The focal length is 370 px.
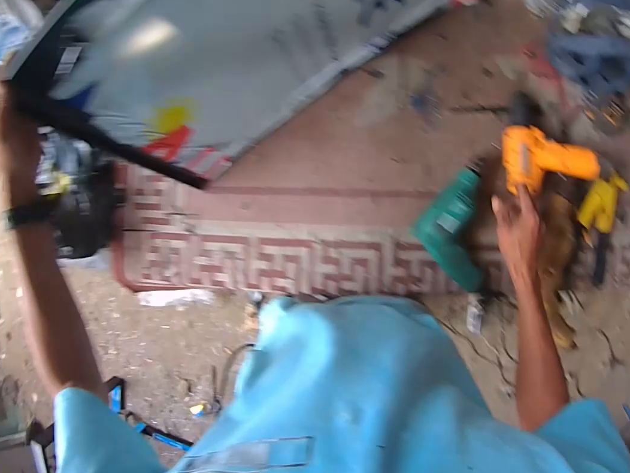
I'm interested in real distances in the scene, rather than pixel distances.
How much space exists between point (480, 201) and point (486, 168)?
5.7 cm

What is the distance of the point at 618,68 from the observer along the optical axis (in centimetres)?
45.6

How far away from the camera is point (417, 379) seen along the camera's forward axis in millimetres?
293

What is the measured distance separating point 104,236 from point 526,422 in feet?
2.682

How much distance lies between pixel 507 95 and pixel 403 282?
397 millimetres

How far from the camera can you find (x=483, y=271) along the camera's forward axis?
59.4cm

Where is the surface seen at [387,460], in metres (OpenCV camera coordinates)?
(0.040, 0.135, 0.188)

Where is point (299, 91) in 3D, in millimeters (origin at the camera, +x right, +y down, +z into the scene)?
(-30, -249, 599)

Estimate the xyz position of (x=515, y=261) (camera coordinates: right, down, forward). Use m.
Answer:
(0.274, 0.038, 0.451)

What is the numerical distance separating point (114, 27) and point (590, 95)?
31.98 inches

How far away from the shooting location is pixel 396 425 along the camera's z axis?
0.733ft

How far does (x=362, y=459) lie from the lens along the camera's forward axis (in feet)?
0.621

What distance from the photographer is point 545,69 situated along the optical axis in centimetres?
55.8

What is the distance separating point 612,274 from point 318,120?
652mm

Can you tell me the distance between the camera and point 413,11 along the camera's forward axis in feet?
1.753

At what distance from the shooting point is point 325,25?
0.478 metres

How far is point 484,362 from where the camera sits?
1.285m
